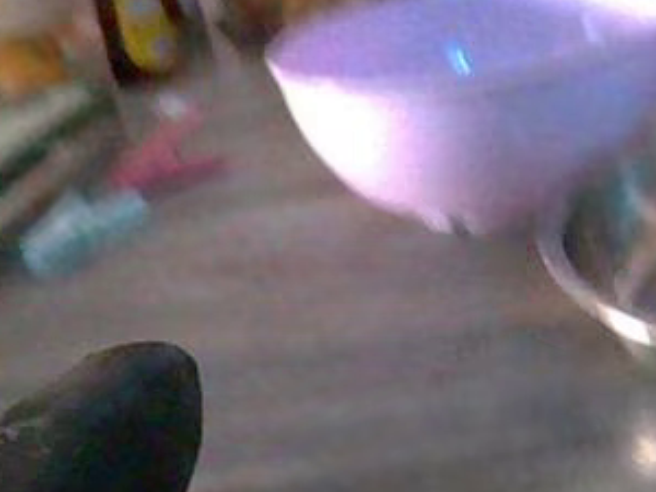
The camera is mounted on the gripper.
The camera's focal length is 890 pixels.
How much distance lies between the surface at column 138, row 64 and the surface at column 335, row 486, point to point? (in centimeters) 42.6 centimetres.
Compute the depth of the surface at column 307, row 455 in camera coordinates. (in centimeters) 22.0 centimetres.
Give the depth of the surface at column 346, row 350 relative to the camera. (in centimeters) 25.8 centimetres.
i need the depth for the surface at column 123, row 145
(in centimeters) 46.9 centimetres.
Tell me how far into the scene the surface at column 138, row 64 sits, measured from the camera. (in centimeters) 58.1 centimetres.
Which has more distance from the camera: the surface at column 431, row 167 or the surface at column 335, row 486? The surface at column 431, row 167.
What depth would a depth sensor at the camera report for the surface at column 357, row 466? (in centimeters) 21.1 centimetres.
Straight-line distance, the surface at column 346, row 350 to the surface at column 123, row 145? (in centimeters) 25.1 centimetres.
